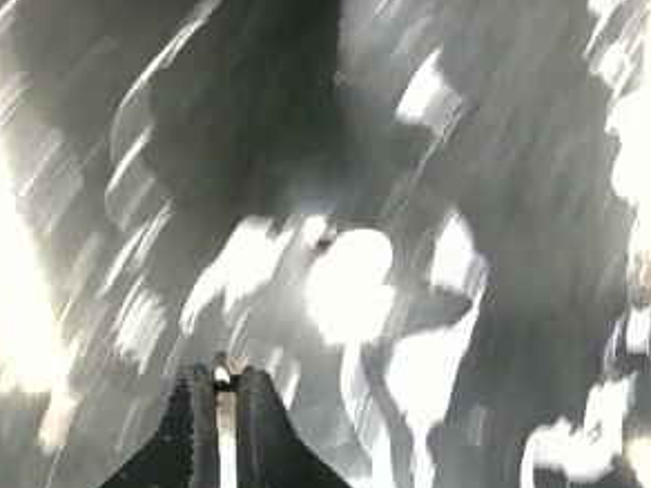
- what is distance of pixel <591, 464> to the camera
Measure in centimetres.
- 20.9 centimetres
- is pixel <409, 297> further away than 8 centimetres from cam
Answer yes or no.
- yes
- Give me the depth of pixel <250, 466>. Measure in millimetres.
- 99 millimetres
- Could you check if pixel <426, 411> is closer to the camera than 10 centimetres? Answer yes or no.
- no
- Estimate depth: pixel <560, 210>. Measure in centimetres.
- 18.0 centimetres
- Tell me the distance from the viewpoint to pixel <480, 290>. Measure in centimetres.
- 18.6 centimetres
